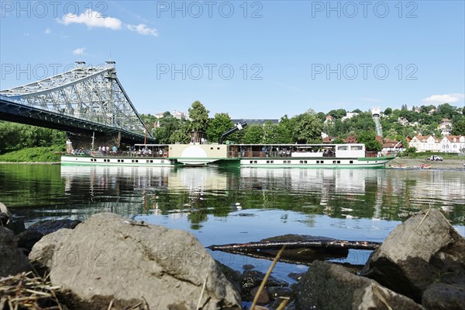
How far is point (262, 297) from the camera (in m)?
5.846
